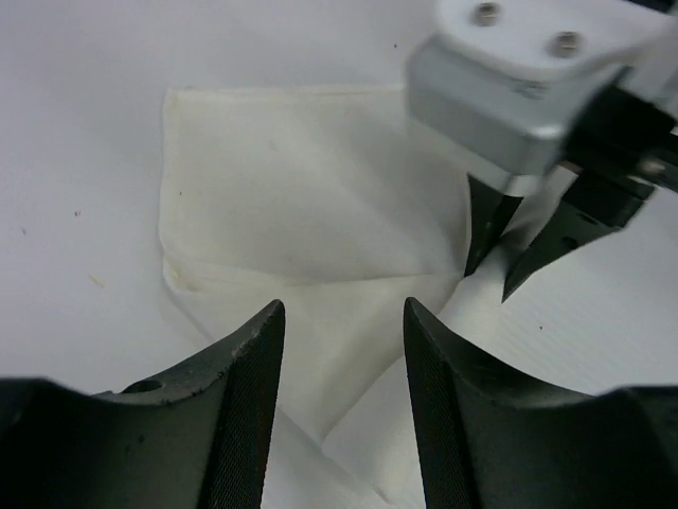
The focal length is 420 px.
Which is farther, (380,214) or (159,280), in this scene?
(380,214)

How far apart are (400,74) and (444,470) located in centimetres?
29.2

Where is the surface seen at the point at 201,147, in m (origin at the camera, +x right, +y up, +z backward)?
(-0.094, 0.071, -0.272)

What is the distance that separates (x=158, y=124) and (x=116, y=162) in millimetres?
38

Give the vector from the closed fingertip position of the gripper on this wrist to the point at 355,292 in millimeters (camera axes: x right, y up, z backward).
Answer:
(8, -2, -96)

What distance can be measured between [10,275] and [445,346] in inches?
9.70

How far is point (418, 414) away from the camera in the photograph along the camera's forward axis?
11.9cm

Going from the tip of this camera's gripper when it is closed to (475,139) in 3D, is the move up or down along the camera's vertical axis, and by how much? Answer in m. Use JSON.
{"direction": "up", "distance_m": 0.048}

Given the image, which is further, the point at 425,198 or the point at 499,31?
the point at 425,198

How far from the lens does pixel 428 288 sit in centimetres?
25.1

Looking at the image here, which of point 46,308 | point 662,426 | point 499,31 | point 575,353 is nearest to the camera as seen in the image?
point 662,426

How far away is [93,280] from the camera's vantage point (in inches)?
9.14

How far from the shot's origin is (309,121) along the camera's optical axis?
29.0cm

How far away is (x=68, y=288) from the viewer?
229mm

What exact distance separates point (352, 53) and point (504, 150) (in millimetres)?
258

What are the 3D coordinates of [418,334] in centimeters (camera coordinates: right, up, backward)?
(2.1, -2.2, -11.9)

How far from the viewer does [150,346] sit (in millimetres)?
223

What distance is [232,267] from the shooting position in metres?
0.244

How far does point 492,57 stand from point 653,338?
251 mm

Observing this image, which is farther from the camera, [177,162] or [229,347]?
[177,162]

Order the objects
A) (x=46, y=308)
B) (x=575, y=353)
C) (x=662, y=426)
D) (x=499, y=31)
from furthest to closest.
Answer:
(x=575, y=353)
(x=46, y=308)
(x=499, y=31)
(x=662, y=426)

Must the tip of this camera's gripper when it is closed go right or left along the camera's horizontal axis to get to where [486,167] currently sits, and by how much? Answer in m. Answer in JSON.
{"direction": "right", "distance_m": 0.039}

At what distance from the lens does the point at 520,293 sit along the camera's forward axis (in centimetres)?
25.9

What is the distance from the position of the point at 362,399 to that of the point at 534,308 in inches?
4.76

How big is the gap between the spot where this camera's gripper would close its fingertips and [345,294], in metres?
0.095

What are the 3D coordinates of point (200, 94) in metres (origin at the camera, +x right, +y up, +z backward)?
(-0.101, 0.113, -0.289)

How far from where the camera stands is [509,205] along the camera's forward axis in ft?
0.701
